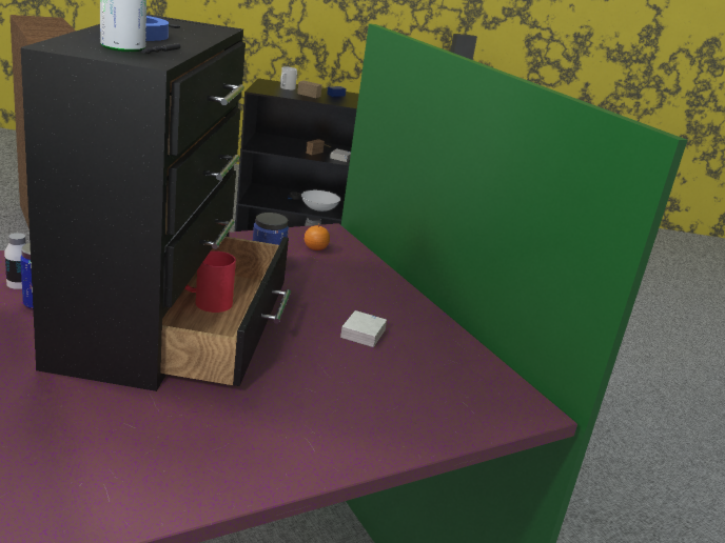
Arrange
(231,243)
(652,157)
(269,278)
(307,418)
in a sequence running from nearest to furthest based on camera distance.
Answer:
1. (652,157)
2. (307,418)
3. (269,278)
4. (231,243)

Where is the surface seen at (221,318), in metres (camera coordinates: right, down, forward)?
(-0.275, 0.092, 1.483)

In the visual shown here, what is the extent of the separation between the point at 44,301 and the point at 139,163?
0.986 ft

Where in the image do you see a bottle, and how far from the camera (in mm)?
(14, 260), 1488 mm

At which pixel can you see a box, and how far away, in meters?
(364, 328), 1.512 meters

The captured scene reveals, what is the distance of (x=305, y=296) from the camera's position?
1.66 m

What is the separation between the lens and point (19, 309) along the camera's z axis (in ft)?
4.75

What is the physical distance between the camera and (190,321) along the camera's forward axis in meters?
1.46

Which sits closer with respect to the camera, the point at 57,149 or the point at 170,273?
the point at 57,149

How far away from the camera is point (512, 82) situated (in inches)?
56.66

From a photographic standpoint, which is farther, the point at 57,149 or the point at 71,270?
the point at 71,270

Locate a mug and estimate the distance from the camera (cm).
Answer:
(215, 282), 147.0 cm

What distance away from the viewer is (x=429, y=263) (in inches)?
68.51

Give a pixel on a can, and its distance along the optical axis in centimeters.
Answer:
[122,5], 109.7 centimeters

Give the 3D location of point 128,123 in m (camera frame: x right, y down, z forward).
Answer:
(-0.337, -0.213, 1.085)

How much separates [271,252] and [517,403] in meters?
0.60

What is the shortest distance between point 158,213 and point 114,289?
159 mm

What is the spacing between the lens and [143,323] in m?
1.22

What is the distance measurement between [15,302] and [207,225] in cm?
42.2

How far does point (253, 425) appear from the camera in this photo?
123.1 cm

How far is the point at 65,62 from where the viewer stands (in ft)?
3.46
